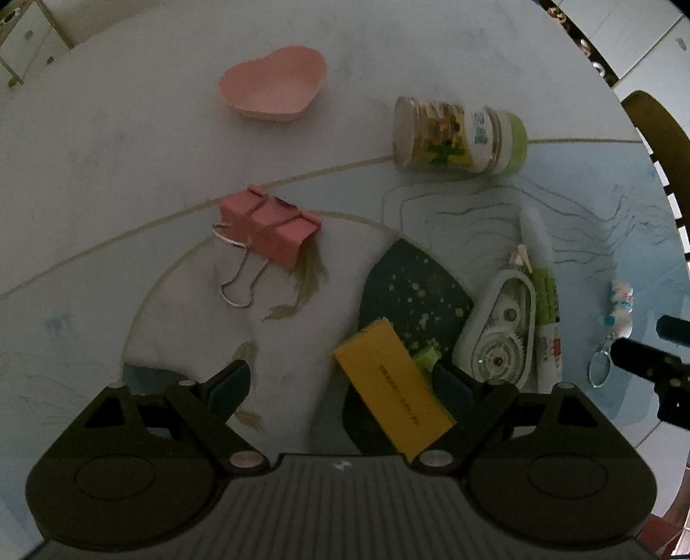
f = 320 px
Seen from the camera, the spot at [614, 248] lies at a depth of 19.7 cm.
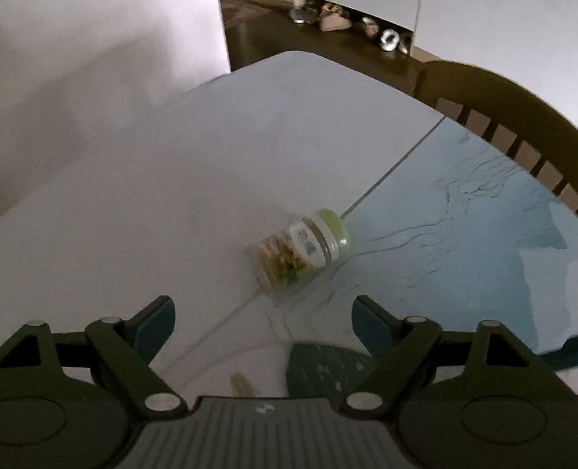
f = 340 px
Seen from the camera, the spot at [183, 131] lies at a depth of 40.4 cm.
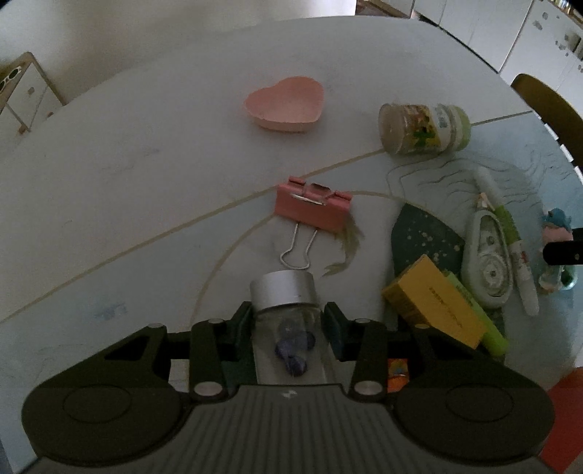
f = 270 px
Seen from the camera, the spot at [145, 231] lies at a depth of 20.0 cm.
